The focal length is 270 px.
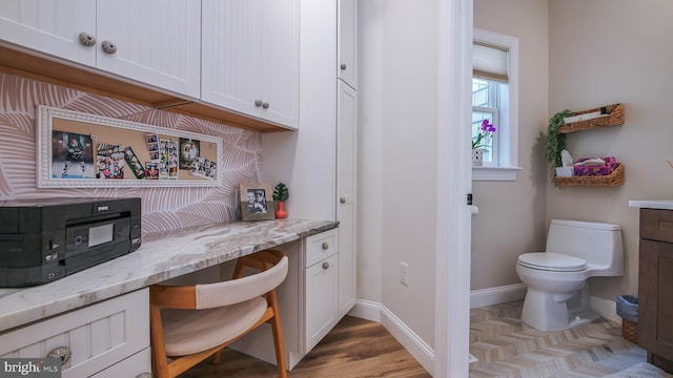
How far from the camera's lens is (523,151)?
2434 millimetres

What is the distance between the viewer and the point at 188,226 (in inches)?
56.2

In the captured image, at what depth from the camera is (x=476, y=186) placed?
230 cm

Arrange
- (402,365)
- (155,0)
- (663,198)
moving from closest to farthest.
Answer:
1. (155,0)
2. (402,365)
3. (663,198)

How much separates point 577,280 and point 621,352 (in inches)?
16.9

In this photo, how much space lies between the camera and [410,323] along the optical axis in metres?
1.67

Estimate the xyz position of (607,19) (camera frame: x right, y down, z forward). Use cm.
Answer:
(211, -132, 213)

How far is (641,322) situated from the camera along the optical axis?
1.51 m

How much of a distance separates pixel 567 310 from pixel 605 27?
86.6 inches

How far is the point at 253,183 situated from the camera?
1757 millimetres

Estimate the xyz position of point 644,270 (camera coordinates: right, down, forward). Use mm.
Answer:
(1681, 445, 1497)

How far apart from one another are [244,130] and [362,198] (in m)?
0.96

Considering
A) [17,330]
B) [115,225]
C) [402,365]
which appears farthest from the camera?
[402,365]

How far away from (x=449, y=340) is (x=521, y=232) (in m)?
1.60

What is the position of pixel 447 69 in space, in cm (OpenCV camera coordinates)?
(55, -59, 136)

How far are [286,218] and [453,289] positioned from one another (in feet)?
3.37

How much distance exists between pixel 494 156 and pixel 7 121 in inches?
116

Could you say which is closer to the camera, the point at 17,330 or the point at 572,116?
the point at 17,330

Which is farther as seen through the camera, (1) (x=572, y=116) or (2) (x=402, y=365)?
(1) (x=572, y=116)

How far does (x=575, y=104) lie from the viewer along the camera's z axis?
7.55 feet

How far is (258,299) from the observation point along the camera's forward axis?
1169 mm

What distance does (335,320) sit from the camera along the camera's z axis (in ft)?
5.71

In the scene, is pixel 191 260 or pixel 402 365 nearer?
pixel 191 260
